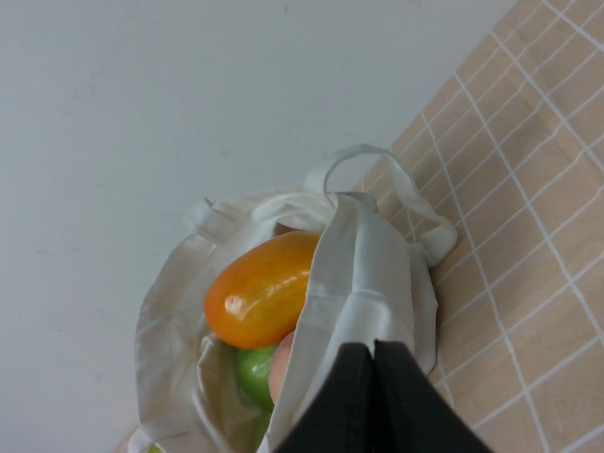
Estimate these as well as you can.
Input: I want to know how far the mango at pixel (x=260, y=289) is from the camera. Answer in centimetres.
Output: 37.9 centimetres.
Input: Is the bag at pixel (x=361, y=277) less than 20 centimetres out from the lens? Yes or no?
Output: No.
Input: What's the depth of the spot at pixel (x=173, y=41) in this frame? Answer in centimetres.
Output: 52.5 centimetres.
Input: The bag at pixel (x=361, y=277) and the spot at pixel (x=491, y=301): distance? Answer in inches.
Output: 3.6 inches.
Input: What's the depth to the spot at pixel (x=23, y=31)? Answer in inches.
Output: 20.0 inches.
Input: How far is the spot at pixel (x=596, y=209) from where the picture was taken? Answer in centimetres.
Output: 33.2 centimetres.
